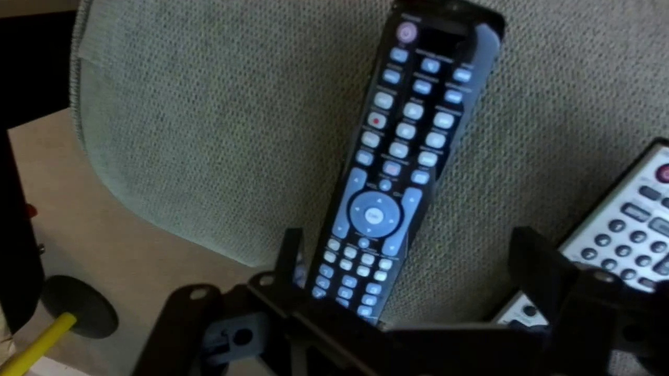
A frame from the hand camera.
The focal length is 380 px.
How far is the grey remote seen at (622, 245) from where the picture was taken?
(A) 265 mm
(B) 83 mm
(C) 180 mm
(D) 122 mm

C

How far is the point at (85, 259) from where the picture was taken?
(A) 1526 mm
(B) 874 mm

A

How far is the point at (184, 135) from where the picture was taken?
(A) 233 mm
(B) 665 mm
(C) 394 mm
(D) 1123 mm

A

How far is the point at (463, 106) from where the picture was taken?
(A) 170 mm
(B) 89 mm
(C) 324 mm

A

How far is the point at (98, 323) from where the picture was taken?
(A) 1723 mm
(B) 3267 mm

A

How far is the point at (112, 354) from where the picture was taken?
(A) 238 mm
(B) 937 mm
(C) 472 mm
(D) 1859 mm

D

